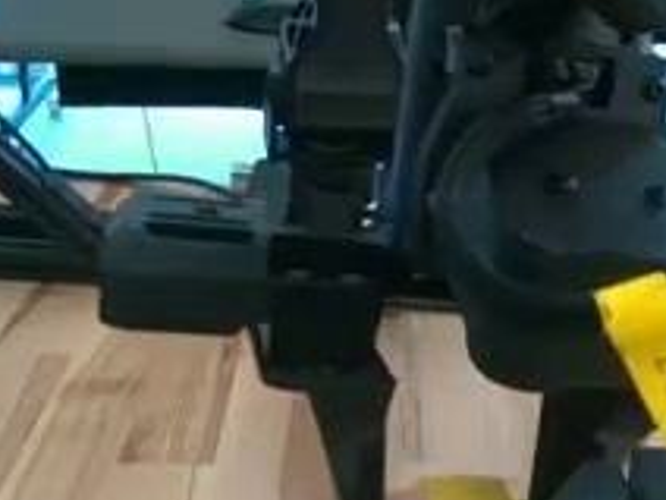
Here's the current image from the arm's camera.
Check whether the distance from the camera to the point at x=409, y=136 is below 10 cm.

no

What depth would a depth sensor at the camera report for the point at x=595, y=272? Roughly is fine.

18 cm

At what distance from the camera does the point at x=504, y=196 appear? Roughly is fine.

19 cm

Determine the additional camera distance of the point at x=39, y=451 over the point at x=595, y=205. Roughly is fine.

32 cm

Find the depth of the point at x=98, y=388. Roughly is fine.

56 cm

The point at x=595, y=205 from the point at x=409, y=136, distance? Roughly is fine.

6 cm

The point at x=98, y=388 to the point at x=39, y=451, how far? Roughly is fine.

6 cm

